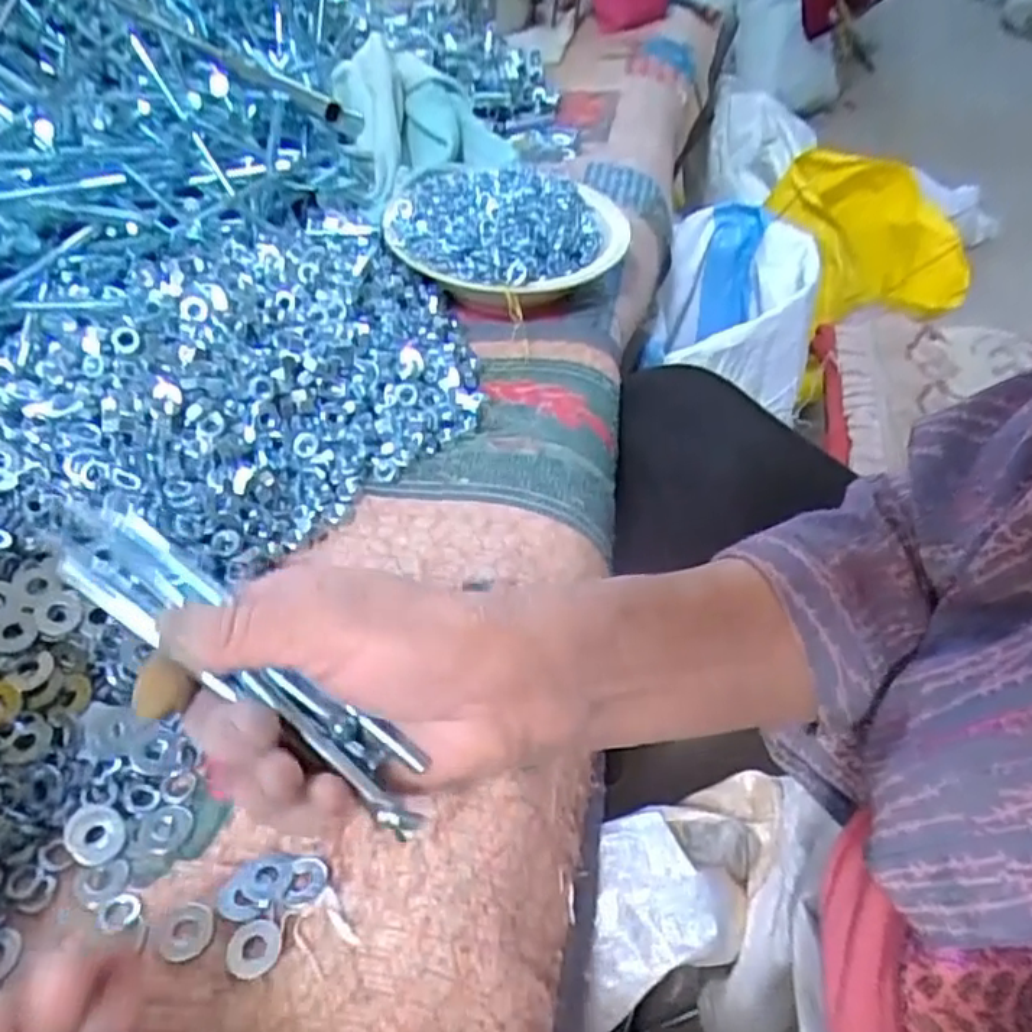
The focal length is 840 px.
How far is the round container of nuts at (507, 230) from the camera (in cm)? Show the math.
Endpoints: (381, 228), (629, 228)
Real size ≈ 17.8 cm
Apparent size = 629 - 381 = 248 px
Distance from the camera = focal length * real size / apparent size = 840 * 17.8 / 248 = 60.3 cm
